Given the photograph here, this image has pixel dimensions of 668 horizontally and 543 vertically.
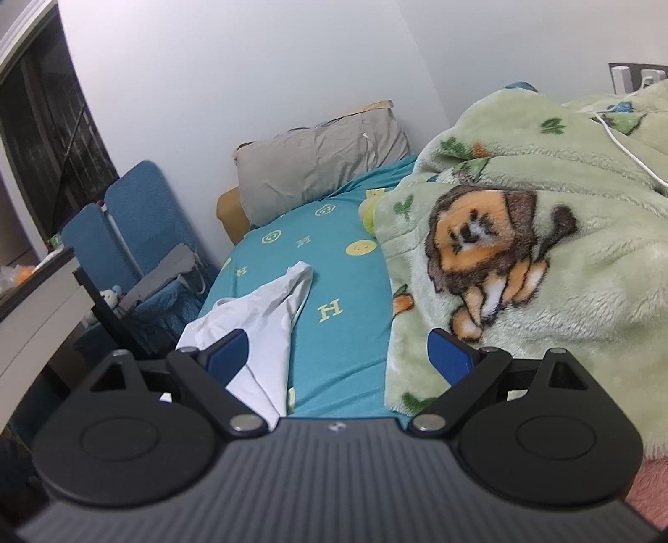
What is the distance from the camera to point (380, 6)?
3.223 feet

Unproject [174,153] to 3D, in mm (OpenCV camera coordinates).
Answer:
(-726, -528, 1215)

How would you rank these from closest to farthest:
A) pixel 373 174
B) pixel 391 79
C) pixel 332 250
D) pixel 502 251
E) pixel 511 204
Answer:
pixel 511 204 → pixel 502 251 → pixel 332 250 → pixel 373 174 → pixel 391 79

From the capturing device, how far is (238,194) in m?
1.232

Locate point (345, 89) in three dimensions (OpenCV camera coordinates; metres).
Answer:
(0.044, -0.763, 1.155)

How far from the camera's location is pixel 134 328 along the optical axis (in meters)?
1.050

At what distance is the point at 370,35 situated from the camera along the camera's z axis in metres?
1.050

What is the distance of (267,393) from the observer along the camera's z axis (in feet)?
1.337

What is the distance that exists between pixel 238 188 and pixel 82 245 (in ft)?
3.163

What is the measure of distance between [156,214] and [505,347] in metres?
1.470

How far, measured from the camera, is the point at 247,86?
1.117 metres

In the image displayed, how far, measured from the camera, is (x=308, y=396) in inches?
14.95

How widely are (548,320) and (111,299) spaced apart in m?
1.591

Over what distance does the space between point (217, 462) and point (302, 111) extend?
1.343m

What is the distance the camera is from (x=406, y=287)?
44.0cm

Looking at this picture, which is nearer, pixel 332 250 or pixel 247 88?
pixel 332 250

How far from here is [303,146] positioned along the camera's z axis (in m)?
1.092

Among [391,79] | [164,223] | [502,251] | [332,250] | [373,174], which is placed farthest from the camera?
[164,223]

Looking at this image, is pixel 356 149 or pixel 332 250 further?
pixel 356 149

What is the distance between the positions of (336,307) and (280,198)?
2.346 feet

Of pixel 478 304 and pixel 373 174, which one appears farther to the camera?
pixel 373 174

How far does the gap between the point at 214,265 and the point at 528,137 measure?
142.7cm

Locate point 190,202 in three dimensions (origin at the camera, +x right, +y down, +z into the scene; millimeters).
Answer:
(-672, -314, 1324)
